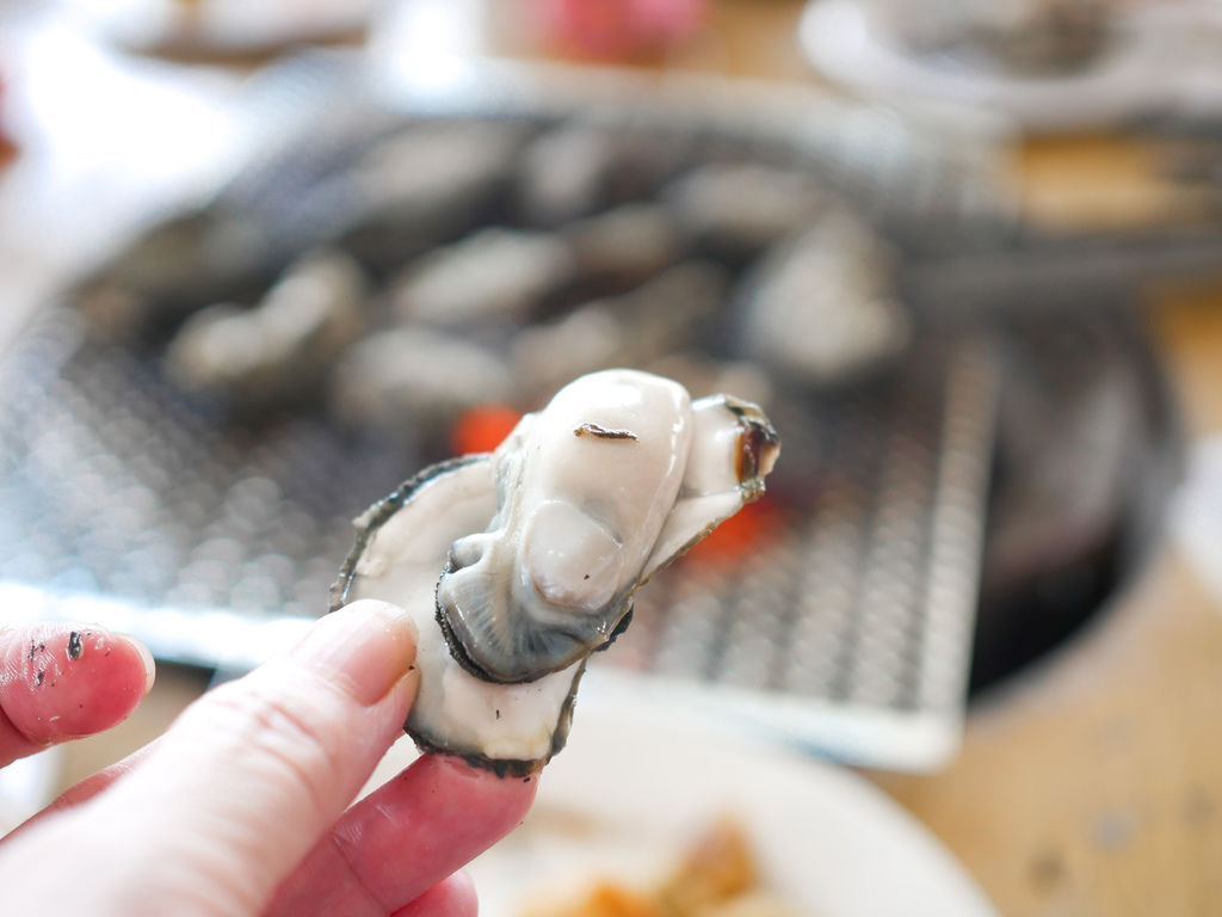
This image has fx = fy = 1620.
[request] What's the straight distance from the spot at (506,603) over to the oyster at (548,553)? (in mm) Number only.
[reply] 9
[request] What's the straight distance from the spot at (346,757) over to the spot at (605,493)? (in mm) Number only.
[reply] 48
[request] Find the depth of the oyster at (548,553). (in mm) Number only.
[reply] 216
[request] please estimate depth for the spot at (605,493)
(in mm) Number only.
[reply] 219
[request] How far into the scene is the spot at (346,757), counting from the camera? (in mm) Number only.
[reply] 206
